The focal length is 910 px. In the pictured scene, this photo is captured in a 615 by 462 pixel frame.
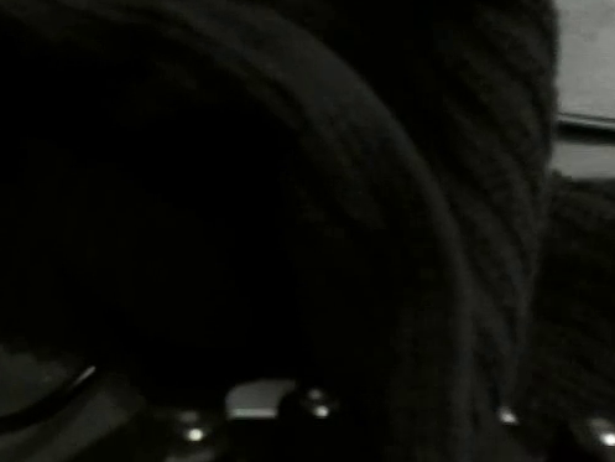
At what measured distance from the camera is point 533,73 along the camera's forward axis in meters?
0.15

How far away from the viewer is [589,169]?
0.783 feet

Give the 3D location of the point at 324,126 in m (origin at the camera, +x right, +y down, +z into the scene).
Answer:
(0.002, -0.015, 0.132)

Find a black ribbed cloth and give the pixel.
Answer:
(151,167)

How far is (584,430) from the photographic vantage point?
0.13 m

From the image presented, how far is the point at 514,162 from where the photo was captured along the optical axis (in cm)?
15.1

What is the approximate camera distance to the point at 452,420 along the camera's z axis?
121 millimetres

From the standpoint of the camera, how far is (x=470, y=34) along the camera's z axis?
0.482ft

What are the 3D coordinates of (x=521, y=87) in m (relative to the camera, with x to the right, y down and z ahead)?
(0.032, -0.022, 0.148)

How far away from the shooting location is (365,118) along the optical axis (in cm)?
13.3

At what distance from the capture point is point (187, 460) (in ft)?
0.36

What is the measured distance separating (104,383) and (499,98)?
0.407ft
